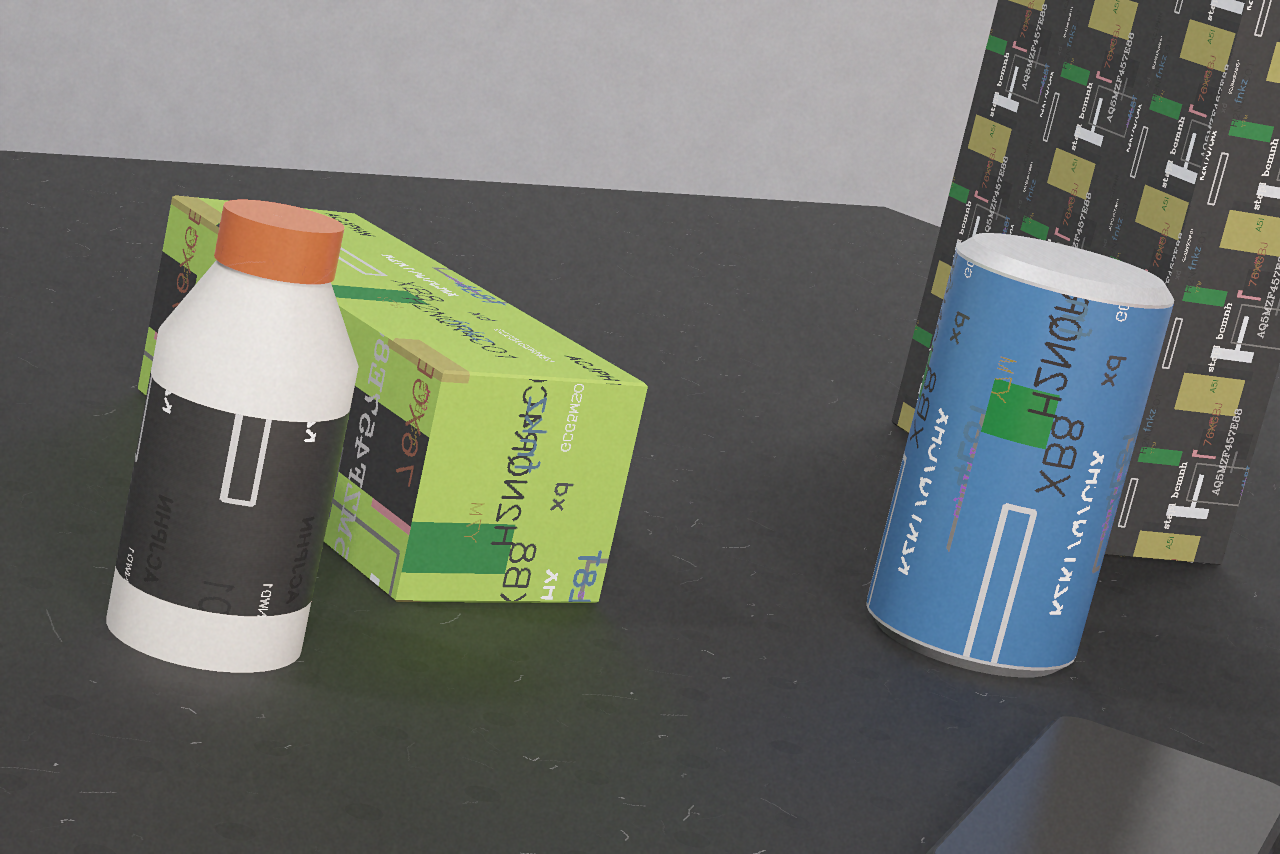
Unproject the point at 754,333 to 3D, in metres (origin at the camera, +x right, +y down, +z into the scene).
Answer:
(0.052, -0.042, 1.199)

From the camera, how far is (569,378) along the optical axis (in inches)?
29.24

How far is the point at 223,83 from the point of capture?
3.815 m

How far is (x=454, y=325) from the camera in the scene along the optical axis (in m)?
0.774

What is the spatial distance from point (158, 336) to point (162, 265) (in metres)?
0.224

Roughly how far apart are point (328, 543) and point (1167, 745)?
0.815 feet

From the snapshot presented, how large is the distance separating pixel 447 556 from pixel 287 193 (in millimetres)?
567

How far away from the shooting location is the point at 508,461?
74.0cm

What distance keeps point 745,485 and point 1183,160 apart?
19.0 centimetres

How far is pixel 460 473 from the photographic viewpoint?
2.403ft

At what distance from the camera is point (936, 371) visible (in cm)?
78.8

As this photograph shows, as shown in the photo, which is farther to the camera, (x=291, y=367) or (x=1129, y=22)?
(x=1129, y=22)

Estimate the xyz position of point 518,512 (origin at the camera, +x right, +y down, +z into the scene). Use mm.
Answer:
(-34, 24, 747)

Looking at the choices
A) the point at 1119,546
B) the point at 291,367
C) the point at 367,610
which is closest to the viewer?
the point at 291,367

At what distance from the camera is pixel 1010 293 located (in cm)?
76.5

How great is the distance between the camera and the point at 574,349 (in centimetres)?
77.9

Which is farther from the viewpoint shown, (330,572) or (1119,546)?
(1119,546)
